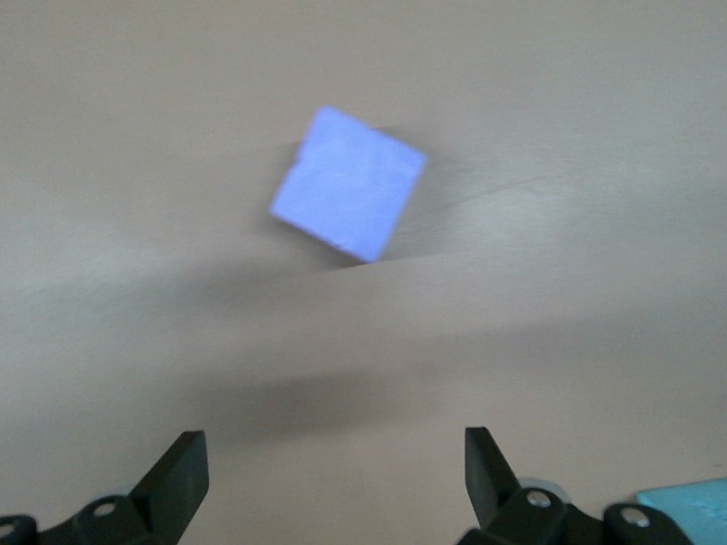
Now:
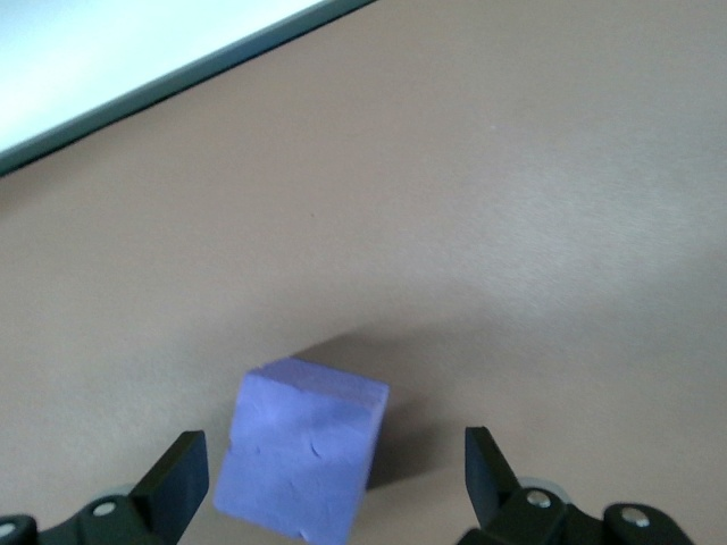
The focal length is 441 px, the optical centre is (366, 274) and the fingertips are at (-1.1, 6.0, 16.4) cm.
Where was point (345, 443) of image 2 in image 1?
[393, 179]
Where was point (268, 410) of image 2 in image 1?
[336, 140]
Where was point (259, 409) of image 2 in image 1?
[328, 138]
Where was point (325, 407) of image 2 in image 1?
[384, 147]
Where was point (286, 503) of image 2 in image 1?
[336, 218]
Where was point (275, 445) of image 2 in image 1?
[335, 171]
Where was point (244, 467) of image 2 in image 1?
[305, 184]
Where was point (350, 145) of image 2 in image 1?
out of view
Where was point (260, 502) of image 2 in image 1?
[313, 214]
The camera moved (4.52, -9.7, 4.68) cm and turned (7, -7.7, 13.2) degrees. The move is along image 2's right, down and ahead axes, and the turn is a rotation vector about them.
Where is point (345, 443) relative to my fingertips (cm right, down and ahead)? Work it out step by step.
Match in image 1: (393, 179)
Lens distortion: small
With the camera's turn undone = (393, 179) rotated by (-7, 7.7, -13.2) degrees = (435, 222)
Disparity in y = 222 - 443 = -221 px
Pixels from centre = 222 - 274 = -52 px
Depth = (focal length × move down - pixels from centre × move ahead) / disparity = (441 × (-9.7) - (-52) × 4.68) / (-221) = (-4277.7 - (-243.36)) / (-221) = -4034.34 / (-221) = 18.3 cm
Right of the camera = (x - centre x) × depth / focal length = (345 - 366) × 18.3 / 441 = -0.9 cm
Down from the camera = (y - centre y) × depth / focal length = (443 - 274) × 18.3 / 441 = 7.0 cm
From the fingertips = (right, down, depth) - fingertips = (-0.9, 7.0, 18.3) - (-1.1, 6.0, 16.4) = (0.2, 1.0, 1.9) cm
If I closed now, would that point be between the fingertips? no
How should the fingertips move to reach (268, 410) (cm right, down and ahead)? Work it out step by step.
Match in image 1: (336, 140)
Lens distortion: small
With the camera's turn undone = (336, 140) rotated by (-7, 7.7, -13.2) degrees = (372, 200)
Disparity in y = 200 - 410 = -210 px
Pixels from centre = 200 - 274 = -74 px
Depth = (focal length × move down - pixels from centre × move ahead) / disparity = (441 × (-9.7) - (-74) × 4.68) / (-210) = (-4277.7 - (-346.32)) / (-210) = -3931.38 / (-210) = 18.7 cm
Right of the camera = (x - centre x) × depth / focal length = (268 - 366) × 18.7 / 441 = -4.2 cm
Down from the camera = (y - centre y) × depth / focal length = (410 - 274) × 18.7 / 441 = 5.8 cm
From the fingertips = (right, down, depth) - fingertips = (-4.2, 5.8, 18.7) - (-1.1, 6.0, 16.4) = (-3.1, -0.2, 2.3) cm
If I closed now, would that point be between the fingertips? no
